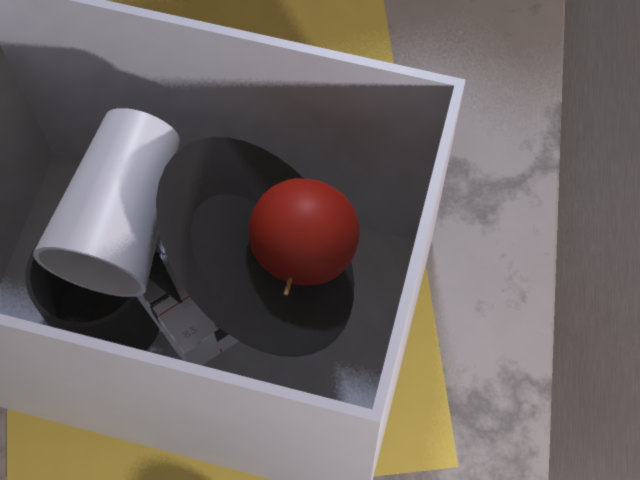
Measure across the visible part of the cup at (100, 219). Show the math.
Actual size ≈ 10.9 cm
Endpoints: (85, 287), (126, 109)
Size in the image = √((126 - 85)² + (287 - 109)²) = 183 px
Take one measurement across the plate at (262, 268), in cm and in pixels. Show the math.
Actual size ≈ 14.2 cm
Endpoints: (192, 142), (311, 354)
Size in the image = √((311 - 192)² + (354 - 142)²) = 243 px
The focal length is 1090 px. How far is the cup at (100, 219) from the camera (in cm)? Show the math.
Depth = focal length · actual size / size in the image = 1090 · 10.9 / 183 = 64.9 cm
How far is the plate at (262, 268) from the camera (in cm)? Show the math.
Depth = focal length · actual size / size in the image = 1090 · 14.2 / 243 = 63.7 cm
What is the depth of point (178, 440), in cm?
69.8
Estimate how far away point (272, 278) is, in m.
0.650
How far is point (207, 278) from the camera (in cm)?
61.6
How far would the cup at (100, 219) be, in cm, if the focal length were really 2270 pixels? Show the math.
Depth = focal length · actual size / size in the image = 2270 · 10.9 / 183 = 135.2 cm
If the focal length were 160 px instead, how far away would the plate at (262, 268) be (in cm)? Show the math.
Depth = focal length · actual size / size in the image = 160 · 14.2 / 243 = 9.3 cm
